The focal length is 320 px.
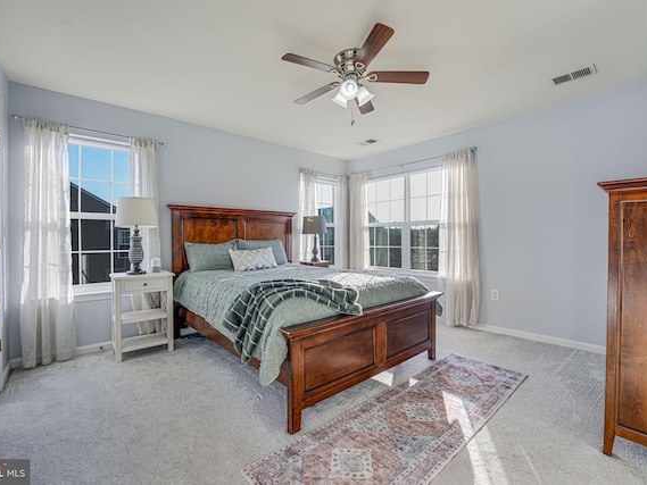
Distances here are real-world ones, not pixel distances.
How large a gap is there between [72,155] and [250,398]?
10.2 feet

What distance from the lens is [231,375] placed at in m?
2.72

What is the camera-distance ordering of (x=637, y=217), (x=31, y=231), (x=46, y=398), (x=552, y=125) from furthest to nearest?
(x=552, y=125) > (x=31, y=231) > (x=46, y=398) > (x=637, y=217)

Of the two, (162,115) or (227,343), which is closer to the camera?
(227,343)

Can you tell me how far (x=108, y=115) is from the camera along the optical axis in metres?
3.33

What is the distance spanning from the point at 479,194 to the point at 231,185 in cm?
326

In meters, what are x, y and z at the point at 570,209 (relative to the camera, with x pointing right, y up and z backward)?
(2.62, 0.35, -3.44)

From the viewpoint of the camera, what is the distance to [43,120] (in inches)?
115

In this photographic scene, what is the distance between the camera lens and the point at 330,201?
5810 mm

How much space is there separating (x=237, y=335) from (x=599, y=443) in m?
2.30

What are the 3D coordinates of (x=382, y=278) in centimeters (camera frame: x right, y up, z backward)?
(53, -33, -286)

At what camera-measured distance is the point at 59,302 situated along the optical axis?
2.96m

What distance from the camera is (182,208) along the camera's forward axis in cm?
373

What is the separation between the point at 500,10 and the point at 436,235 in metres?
3.03

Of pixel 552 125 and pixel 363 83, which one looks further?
pixel 552 125

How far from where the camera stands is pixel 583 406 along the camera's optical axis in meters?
2.27

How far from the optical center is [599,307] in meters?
3.26

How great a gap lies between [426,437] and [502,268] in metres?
2.71

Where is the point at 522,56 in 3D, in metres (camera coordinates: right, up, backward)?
(1.57, 1.47, -2.55)

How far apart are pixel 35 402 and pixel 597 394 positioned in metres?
4.10

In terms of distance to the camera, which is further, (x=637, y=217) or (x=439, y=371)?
(x=439, y=371)

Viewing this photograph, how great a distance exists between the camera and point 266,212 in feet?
14.7

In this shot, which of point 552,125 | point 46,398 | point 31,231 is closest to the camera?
point 46,398
